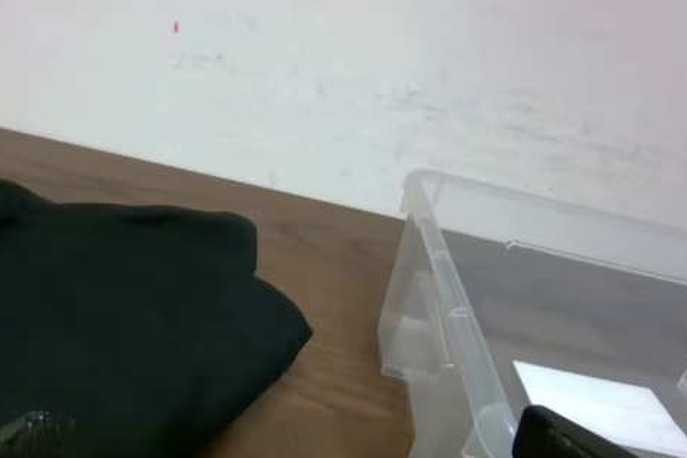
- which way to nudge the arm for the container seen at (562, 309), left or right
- My answer: right.
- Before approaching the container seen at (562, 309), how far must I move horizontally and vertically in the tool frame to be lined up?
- Move the gripper 24.4 cm right and 13.9 cm down.
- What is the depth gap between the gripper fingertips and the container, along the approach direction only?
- 27.6 cm more.
